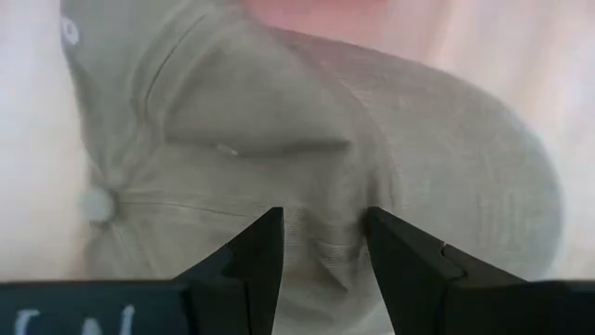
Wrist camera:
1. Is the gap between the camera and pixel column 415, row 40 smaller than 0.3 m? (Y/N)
Y
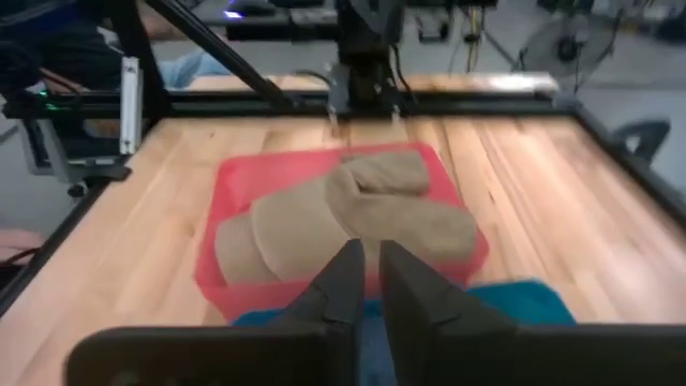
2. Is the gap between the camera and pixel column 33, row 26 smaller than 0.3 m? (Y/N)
N
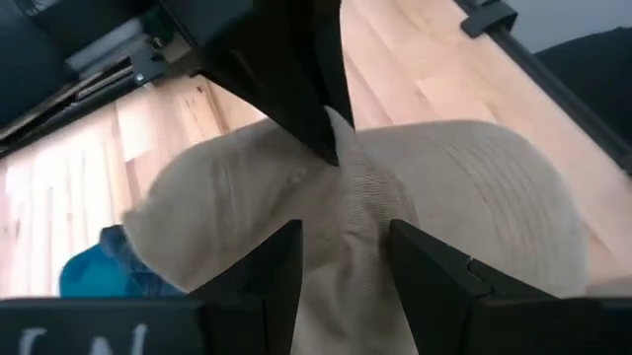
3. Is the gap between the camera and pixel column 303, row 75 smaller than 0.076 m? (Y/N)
N
